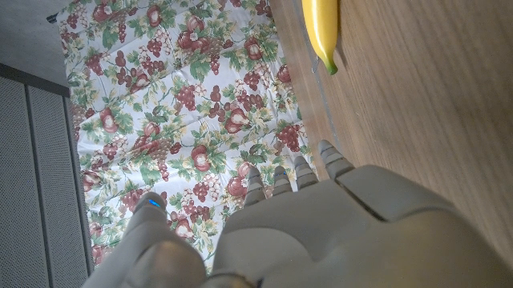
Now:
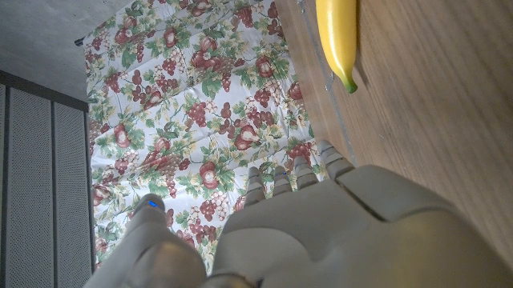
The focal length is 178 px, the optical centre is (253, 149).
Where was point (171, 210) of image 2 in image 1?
[164, 193]
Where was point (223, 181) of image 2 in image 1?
[215, 163]
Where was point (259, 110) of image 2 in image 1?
[248, 94]
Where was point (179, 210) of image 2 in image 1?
[173, 193]
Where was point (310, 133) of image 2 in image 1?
[298, 115]
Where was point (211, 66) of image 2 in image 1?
[198, 48]
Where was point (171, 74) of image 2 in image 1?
[157, 55]
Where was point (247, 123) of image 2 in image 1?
[237, 106]
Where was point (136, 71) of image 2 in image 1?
[119, 52]
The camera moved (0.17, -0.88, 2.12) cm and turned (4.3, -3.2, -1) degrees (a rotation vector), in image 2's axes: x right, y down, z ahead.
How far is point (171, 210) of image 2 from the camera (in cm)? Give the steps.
In image 1: (164, 193)
Lens distortion: small
Without the rotation = (164, 193) rotated by (-4.3, 3.2, 1) degrees = (174, 205)
Disparity in y = 205 - 210 = -5 px, too small to triangulate
Depth ≈ 63.8 cm
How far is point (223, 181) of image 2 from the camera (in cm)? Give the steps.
In image 1: (215, 163)
Lens distortion: small
Without the rotation = (215, 163) rotated by (-4.3, 3.2, 1) degrees = (225, 176)
Disparity in y = 176 - 181 = -5 px, too small to triangulate
Depth ≈ 59.5 cm
